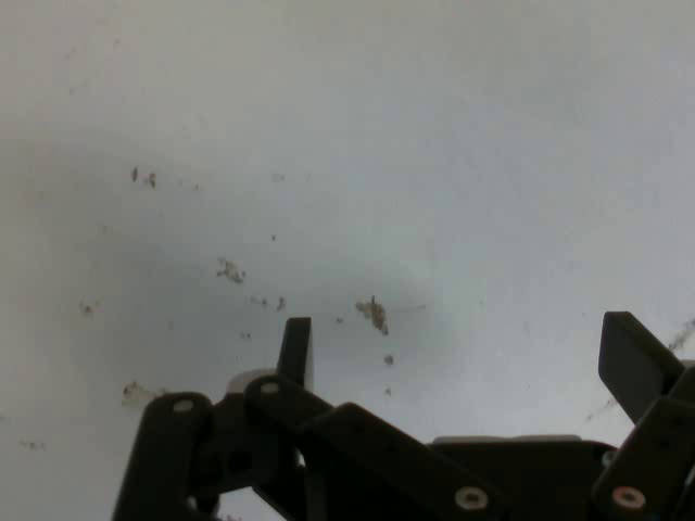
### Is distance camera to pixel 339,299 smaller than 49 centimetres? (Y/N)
Y

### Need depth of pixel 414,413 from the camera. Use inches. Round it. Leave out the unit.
12

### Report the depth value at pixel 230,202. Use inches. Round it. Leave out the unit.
12

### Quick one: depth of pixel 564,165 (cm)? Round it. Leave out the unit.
31

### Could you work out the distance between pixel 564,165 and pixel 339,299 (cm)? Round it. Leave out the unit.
12

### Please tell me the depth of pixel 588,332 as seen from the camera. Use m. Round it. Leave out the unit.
0.30

